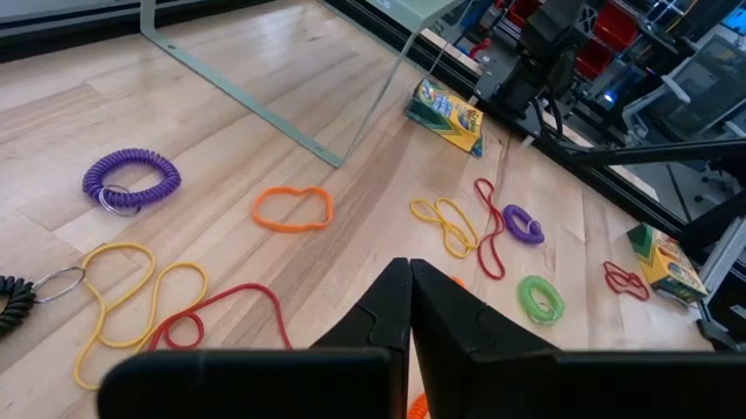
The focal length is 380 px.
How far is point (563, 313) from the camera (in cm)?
37.3
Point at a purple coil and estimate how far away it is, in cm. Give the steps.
Location: (532, 236)
Endpoints: (504, 210), (540, 243)
Apparent size = √((540 - 504)² + (243 - 210)²) = 49 px
True size ≈ 5.5 cm
Depth = focal length × true size / apparent size = 380 × 5.5 / 49 = 42.7 cm
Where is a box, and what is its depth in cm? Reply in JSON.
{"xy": [669, 272], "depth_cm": 48.0}
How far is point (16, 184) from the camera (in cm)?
21.9
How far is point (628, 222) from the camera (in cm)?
58.5
